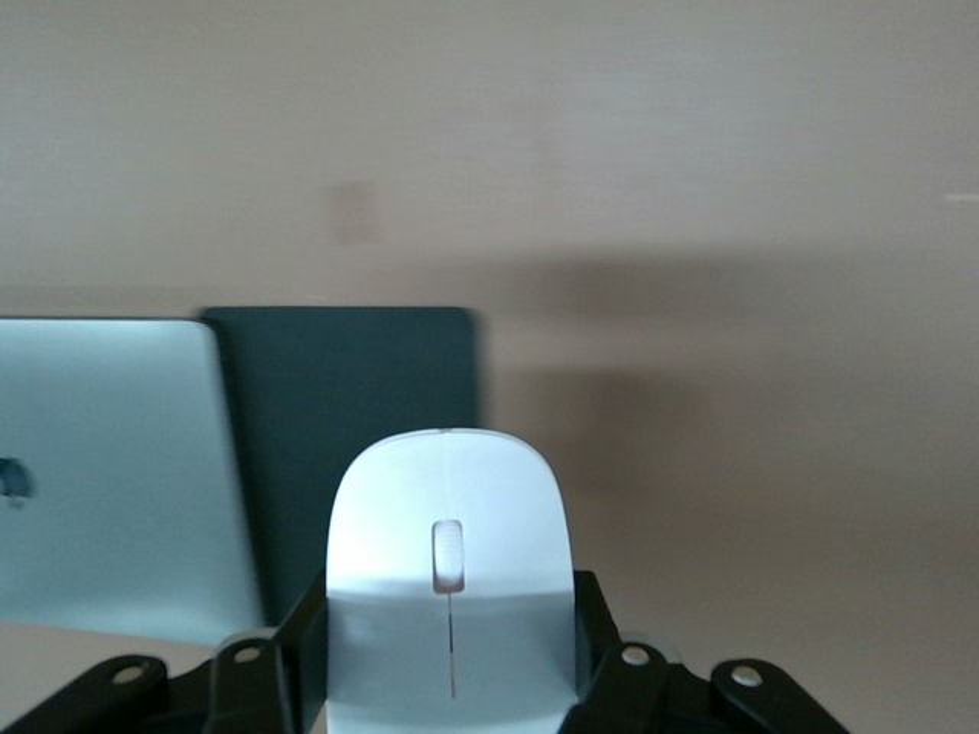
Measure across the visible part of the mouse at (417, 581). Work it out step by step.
Actual size ~ 5.7 cm
Edge pixels: (326, 581), (572, 581)
Size in pixels = 572 - 326 = 246 px
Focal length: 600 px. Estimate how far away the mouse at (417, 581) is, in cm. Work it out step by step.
Depth = focal length * actual size / size in pixels = 600 * 5.7 / 246 = 13.9 cm
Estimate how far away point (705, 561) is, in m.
0.307
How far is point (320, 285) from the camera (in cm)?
30.4
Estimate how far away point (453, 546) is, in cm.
13.8
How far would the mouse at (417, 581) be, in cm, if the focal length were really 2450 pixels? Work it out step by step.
Depth = focal length * actual size / size in pixels = 2450 * 5.7 / 246 = 56.8 cm
